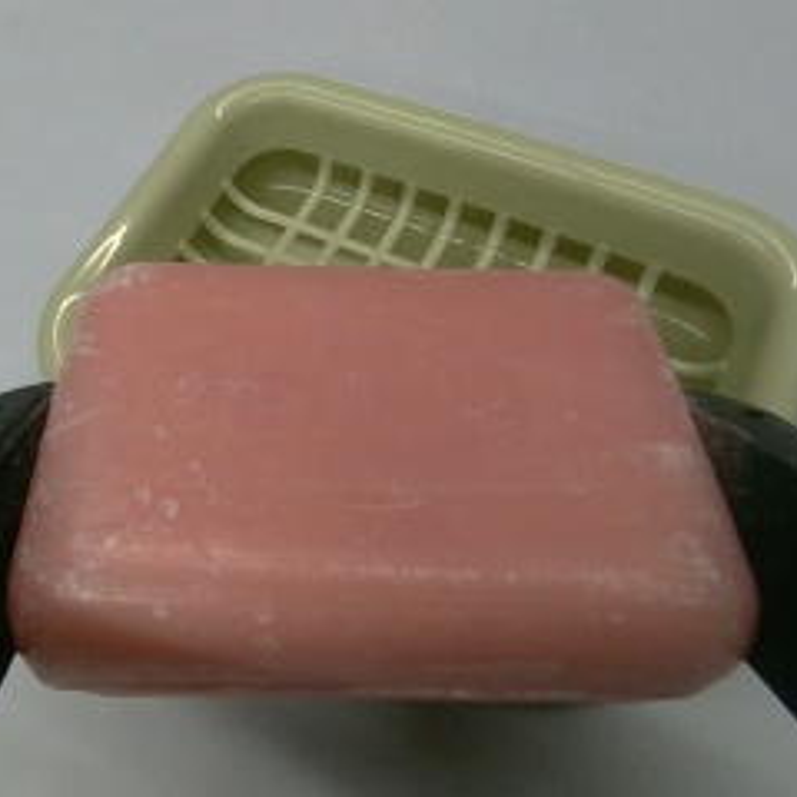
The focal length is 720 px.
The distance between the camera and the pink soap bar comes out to 3 inches.
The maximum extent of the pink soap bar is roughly 3 inches.
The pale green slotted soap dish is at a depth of 6 inches.
